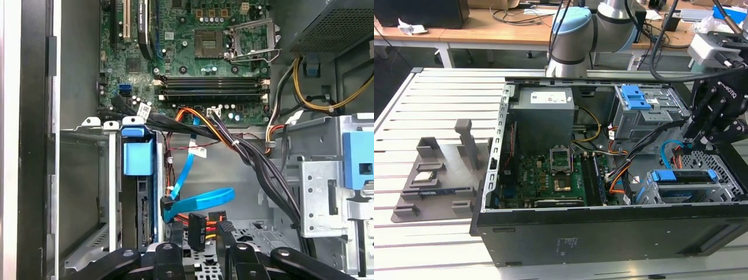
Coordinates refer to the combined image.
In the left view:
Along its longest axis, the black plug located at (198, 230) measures 0.026 m.
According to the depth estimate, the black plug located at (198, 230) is 0.162 m from the camera.
